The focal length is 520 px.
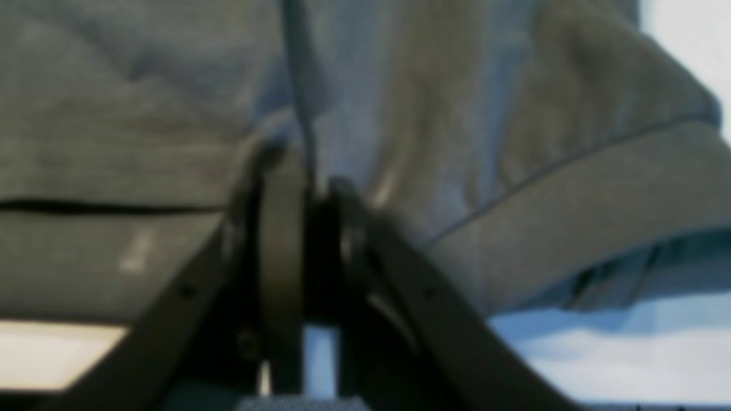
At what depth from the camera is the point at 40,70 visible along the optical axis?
4.75 inches

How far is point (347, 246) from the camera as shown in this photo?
91 millimetres

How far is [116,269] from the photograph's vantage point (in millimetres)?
110

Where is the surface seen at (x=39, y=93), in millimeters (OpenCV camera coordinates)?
(-79, -27, 119)

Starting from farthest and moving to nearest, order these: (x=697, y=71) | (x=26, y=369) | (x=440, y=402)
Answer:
(x=697, y=71)
(x=26, y=369)
(x=440, y=402)

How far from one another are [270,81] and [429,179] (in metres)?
0.043

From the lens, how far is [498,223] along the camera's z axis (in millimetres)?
118

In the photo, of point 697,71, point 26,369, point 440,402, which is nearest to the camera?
point 440,402

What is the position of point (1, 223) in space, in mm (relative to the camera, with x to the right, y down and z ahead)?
(-83, 4, 110)

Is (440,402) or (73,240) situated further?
(73,240)

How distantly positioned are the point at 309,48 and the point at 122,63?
45 mm

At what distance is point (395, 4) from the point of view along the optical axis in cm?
13.4

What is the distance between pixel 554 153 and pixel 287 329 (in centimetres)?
7.3

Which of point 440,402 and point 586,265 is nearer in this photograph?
point 440,402

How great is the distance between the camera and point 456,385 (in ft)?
0.197

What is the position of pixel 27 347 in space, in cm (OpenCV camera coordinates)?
(-7.7, 3.2, 10.7)

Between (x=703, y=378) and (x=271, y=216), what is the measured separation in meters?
0.111

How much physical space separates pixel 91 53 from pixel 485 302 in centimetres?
10.9

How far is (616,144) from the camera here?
124 millimetres

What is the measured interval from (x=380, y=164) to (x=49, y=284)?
0.261 ft

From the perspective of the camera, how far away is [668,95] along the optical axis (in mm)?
126

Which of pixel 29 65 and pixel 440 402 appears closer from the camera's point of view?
pixel 440 402

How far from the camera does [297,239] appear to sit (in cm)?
9.3
